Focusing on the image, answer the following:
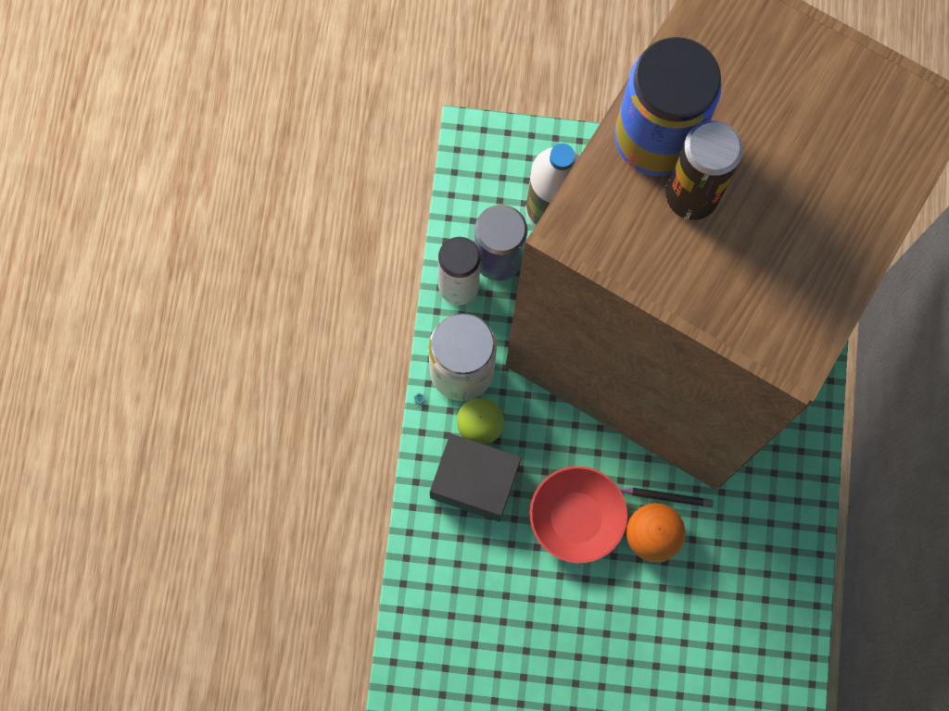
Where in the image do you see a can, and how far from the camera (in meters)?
(703, 169), 1.411 meters

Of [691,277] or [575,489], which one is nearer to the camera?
[691,277]

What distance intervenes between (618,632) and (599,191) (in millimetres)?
658

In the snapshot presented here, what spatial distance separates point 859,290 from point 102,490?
1.571 meters

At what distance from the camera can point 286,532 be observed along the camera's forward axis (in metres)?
2.677

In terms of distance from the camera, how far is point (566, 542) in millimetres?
1978

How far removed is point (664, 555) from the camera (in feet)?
6.330

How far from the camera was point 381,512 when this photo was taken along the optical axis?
2.688 metres

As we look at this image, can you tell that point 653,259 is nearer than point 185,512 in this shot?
Yes

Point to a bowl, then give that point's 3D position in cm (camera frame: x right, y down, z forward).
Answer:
[578,514], at (13.2, 20.2, 198.9)

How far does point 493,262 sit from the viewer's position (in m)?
1.985

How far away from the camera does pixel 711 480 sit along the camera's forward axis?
6.473ft

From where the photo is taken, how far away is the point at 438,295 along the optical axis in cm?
205.9

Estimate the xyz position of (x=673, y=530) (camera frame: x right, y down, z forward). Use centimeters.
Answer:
(24.4, 21.6, 192.5)

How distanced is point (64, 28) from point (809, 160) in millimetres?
1772

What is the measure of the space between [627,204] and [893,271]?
1167 mm

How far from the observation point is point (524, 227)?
195.5 cm

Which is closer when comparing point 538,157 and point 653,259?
point 653,259

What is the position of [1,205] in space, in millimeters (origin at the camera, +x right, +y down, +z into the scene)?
(-847, -268, 2808)
